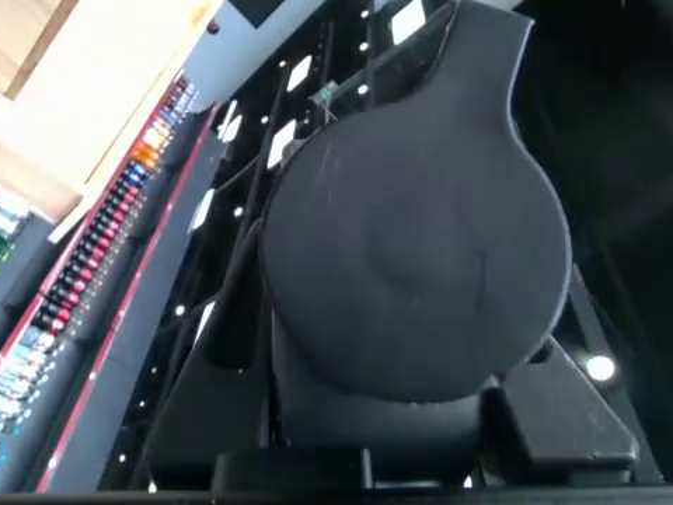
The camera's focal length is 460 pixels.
Q1. So how far away from us is point (17, 23) in this picture (centimetres)? Number only.
A1. 59

Q2. Estimate the distance between the camera and point (7, 82). Use centimetres. Number only.
A2. 64

Q3. Tell me the distance from the viewpoint to point (59, 149). Use centimetres. Number only.
A3. 85

Q4. Please tell me the depth of point (114, 118) as seen from the camera. Use centimetres. Number only.
A4. 99

Q5. What's the as-the-crow-flies distance from point (114, 118) to point (100, 138) (centimetres)? Number only.
A5. 8

Q6. Where along the depth axis is point (100, 138), counting from the camera (centimetres)? Number only.
A6. 93

